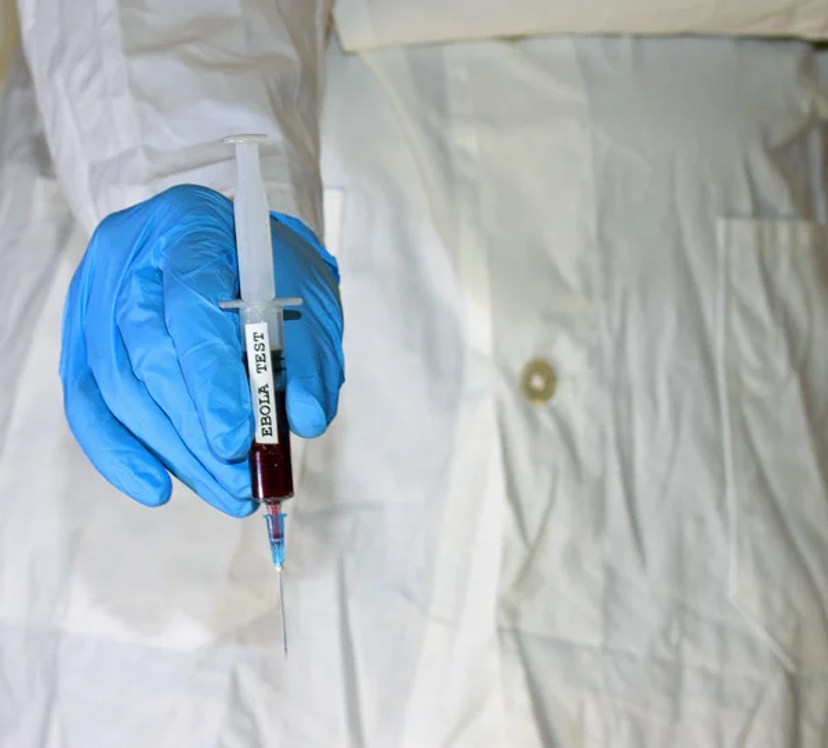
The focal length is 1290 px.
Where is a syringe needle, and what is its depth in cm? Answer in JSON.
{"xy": [282, 612], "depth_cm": 48.3}
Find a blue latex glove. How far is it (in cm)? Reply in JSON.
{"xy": [188, 348], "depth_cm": 41.8}
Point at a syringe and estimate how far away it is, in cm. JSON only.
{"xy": [262, 347], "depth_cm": 40.5}
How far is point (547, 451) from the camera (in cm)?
52.4
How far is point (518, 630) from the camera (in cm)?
51.4
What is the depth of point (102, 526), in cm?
50.3
